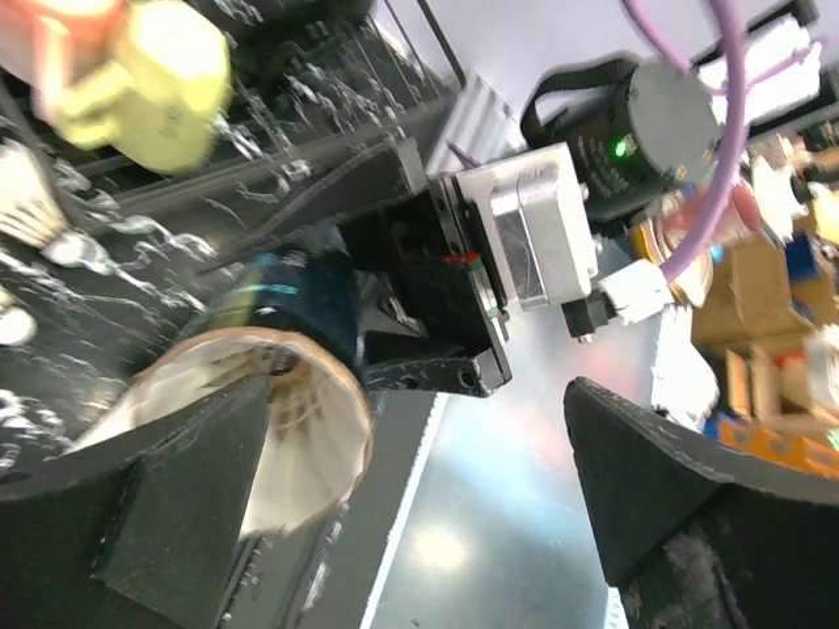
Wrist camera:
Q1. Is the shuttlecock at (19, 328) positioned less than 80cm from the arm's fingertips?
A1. yes

